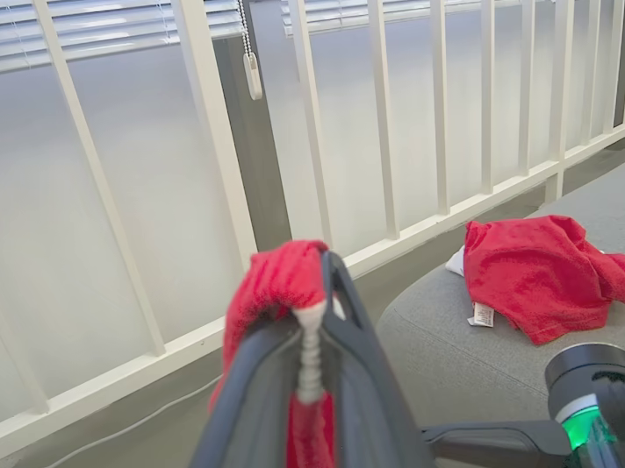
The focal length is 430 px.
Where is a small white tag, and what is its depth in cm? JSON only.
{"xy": [484, 314], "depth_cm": 56.0}
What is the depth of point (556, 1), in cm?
125.9
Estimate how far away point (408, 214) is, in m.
1.247
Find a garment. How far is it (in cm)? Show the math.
Position in the image: (542, 276)
Endpoints: (551, 215), (561, 335)
Size in pixels = √((561 - 551)² + (335 - 215)²) = 120 px
True size ≈ 14.7 cm
Distance from the camera = focal length · true size / size in pixels = 430 · 14.7 / 120 = 52.7 cm
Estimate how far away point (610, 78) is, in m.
1.567
